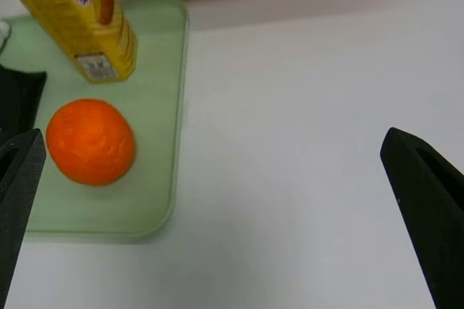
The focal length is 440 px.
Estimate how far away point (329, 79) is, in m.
0.396
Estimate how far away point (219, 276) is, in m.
0.353
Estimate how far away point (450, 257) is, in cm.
8.5
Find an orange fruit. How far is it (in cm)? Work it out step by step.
Location: (90, 137)
Endpoints: (66, 105), (115, 180)
Size in pixels = √((115 - 66)² + (180 - 105)²) = 90 px
Actual size ≈ 7.5 cm
Depth = focal length · actual size / size in pixels = 440 · 7.5 / 90 = 36.7 cm
